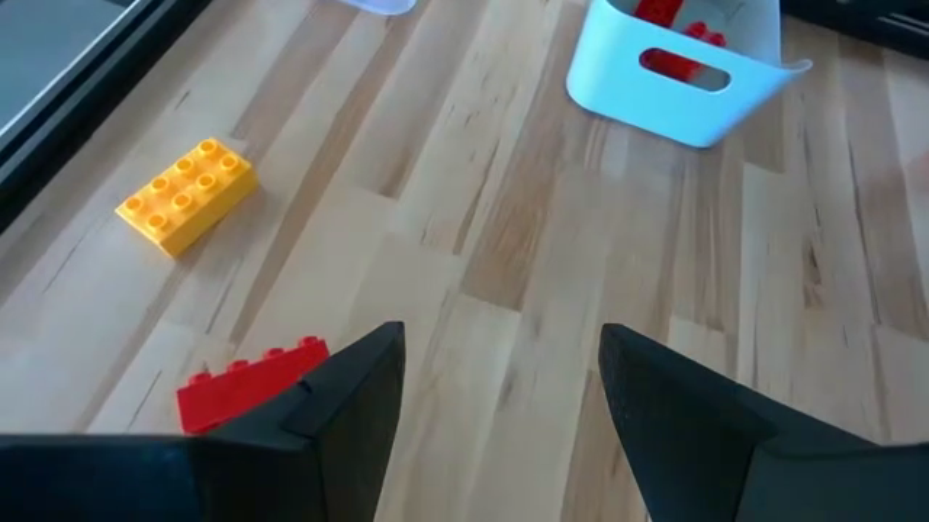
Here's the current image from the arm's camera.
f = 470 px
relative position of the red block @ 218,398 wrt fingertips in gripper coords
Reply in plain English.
The red block @ 218,398 is 116 millimetres to the left, 65 millimetres down and 69 millimetres forward.
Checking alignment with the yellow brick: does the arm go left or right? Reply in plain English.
Left, judging by the image.
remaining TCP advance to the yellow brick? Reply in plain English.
About 142 millimetres along the axis.
